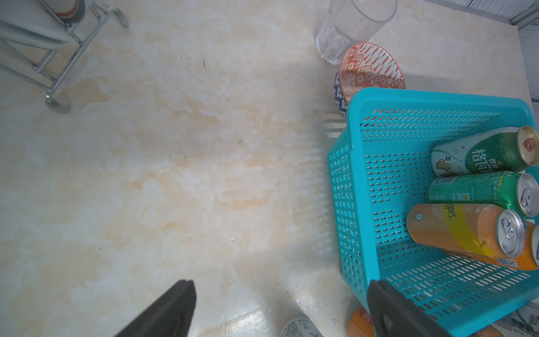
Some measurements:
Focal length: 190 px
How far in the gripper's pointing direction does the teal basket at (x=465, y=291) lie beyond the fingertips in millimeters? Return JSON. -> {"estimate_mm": 100}
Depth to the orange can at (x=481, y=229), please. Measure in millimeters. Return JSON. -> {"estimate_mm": 226}
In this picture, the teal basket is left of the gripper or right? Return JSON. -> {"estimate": "right"}
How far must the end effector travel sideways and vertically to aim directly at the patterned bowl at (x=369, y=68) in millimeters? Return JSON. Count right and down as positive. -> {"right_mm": 142, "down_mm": -96}
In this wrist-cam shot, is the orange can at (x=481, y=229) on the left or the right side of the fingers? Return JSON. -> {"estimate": "right"}
